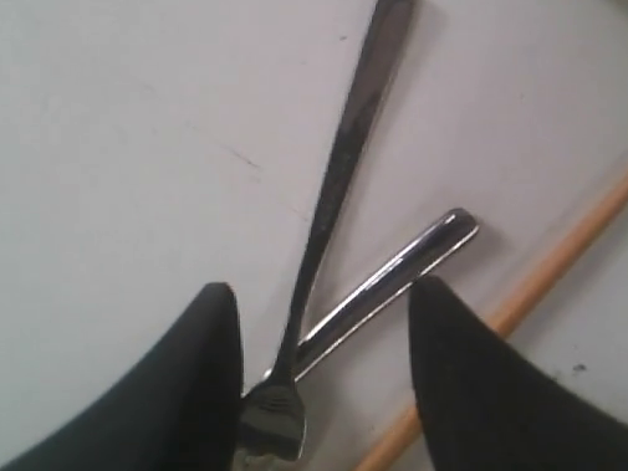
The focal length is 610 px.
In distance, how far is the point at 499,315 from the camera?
17.5cm

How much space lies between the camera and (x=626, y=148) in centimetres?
17.1

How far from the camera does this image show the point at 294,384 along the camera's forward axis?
0.569 feet

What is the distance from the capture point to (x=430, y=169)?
16.8cm

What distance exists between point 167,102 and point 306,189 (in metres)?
0.043

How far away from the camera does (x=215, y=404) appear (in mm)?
98

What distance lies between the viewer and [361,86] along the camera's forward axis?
6.34 inches

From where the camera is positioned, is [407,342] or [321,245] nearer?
[407,342]

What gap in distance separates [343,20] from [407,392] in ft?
0.325

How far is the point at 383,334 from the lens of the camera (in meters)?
0.175

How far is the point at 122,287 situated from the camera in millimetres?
167

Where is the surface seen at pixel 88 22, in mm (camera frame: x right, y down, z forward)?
(-58, -54, 155)

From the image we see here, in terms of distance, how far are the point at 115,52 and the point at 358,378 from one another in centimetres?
11.0

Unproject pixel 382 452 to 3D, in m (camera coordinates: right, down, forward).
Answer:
(0.019, 0.060, 0.175)

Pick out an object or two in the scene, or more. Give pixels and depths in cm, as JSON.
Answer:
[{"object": "steel fork", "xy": [345, 148], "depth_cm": 16.3}, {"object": "wooden chopstick", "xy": [550, 280], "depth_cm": 17.4}]

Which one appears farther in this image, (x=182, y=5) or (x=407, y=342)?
(x=182, y=5)

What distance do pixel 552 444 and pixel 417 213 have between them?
100 millimetres
